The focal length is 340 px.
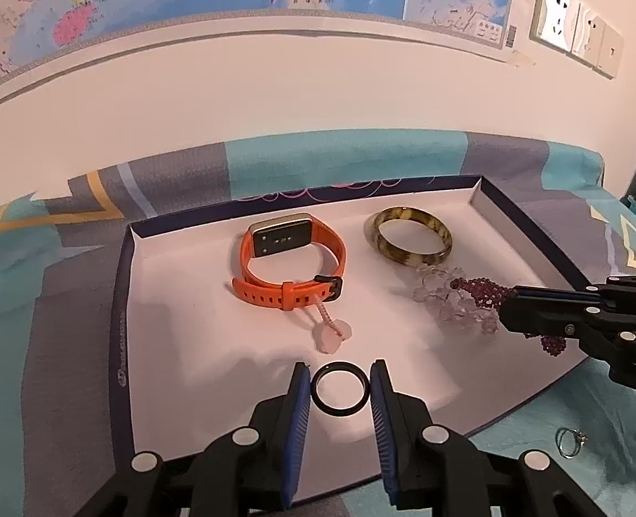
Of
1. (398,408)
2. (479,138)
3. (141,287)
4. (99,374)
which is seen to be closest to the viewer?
(398,408)

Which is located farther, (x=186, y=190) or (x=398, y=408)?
(x=186, y=190)

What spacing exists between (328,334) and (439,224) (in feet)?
0.439

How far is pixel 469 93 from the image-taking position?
31.4cm

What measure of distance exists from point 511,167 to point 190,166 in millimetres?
373

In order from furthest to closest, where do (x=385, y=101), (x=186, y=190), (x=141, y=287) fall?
1. (x=385, y=101)
2. (x=186, y=190)
3. (x=141, y=287)

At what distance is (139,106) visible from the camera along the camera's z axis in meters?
0.227

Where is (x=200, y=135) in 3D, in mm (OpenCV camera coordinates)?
(-101, -106, 263)

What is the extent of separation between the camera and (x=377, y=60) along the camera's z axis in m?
0.267

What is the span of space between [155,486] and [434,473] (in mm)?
65

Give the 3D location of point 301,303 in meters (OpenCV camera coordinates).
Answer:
(-0.009, 0.025, 0.191)

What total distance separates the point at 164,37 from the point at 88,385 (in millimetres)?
243

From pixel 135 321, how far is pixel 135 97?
0.176 m

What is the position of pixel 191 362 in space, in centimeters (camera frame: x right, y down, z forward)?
(-6.8, 5.4, 16.4)

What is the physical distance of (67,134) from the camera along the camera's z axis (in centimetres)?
21.2

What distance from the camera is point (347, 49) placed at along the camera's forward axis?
0.832 feet

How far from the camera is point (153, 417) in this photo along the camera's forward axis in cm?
13.9

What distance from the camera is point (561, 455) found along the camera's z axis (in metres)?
0.126

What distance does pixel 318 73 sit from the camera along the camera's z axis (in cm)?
26.1

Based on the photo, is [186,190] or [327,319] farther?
[186,190]

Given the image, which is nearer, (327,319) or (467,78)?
(327,319)

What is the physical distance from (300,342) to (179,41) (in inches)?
9.33

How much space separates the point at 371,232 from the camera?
0.245 meters
